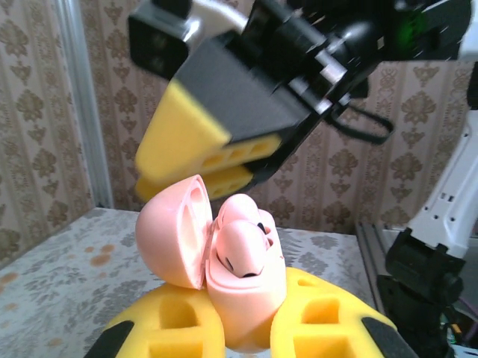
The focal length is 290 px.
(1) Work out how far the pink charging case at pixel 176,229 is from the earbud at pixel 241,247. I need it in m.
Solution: 0.015 m
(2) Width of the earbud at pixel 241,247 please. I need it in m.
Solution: 0.012 m
